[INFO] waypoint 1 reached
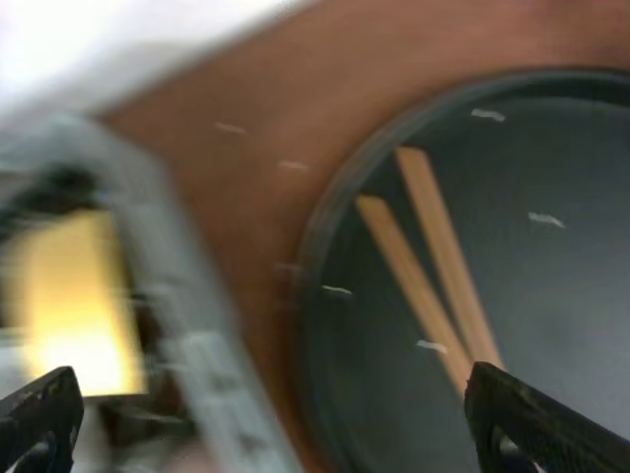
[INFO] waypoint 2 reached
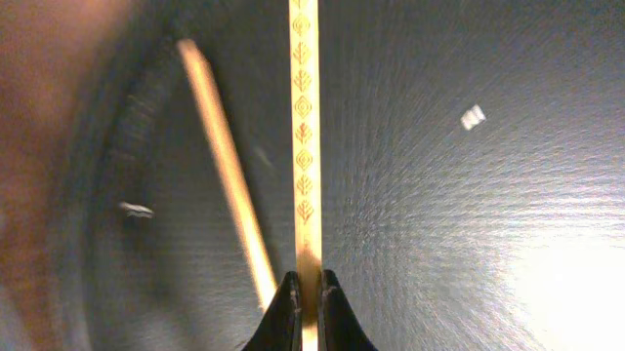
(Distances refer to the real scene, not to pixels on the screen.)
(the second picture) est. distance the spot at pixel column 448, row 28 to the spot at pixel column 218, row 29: 11 cm
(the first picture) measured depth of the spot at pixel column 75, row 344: 22 cm
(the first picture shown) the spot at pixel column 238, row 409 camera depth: 25 cm
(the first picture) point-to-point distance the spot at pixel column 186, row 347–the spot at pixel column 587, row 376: 26 cm
